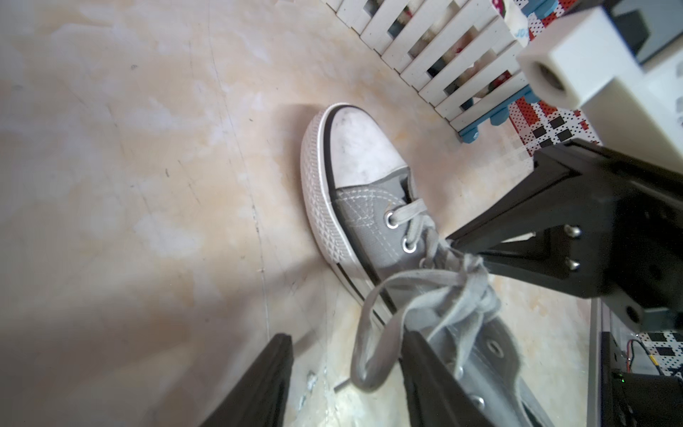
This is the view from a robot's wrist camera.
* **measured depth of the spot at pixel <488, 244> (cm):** 15.4
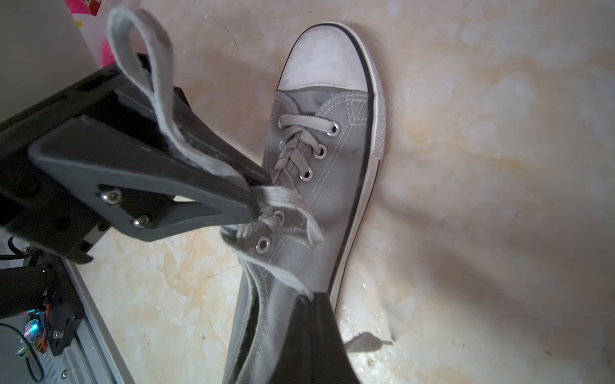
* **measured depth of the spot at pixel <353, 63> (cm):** 14.4
